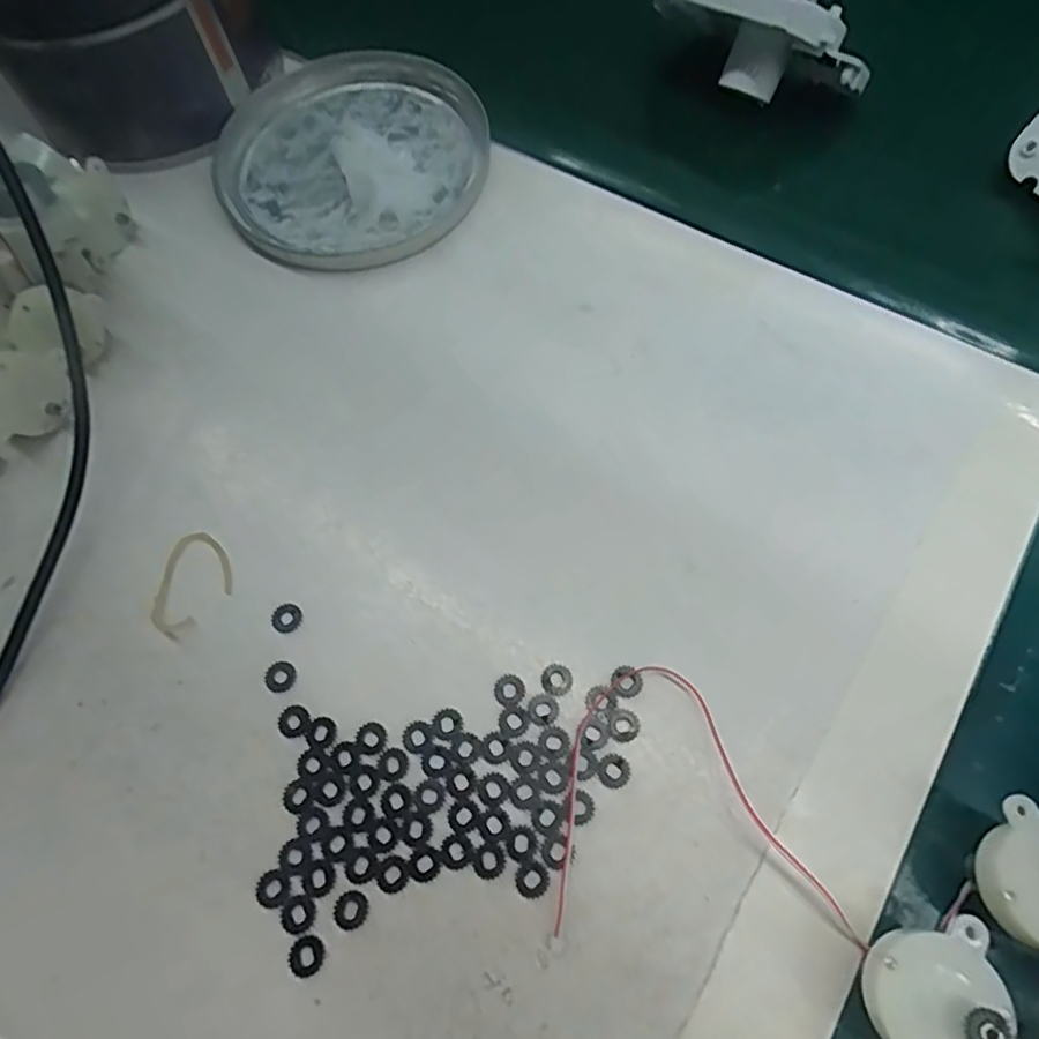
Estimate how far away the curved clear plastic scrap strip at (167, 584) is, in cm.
24.7
